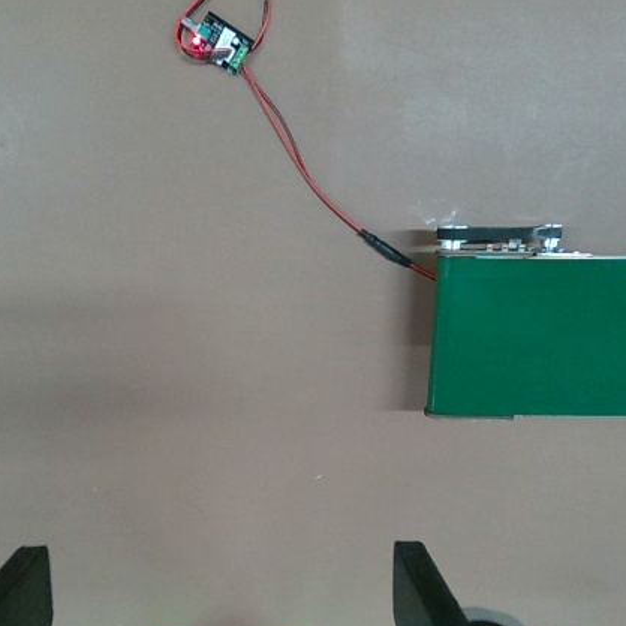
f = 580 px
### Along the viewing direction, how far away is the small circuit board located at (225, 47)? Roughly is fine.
53 centimeters.

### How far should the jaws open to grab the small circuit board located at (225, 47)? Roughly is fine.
3 centimeters.

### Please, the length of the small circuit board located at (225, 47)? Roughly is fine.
5 centimeters.

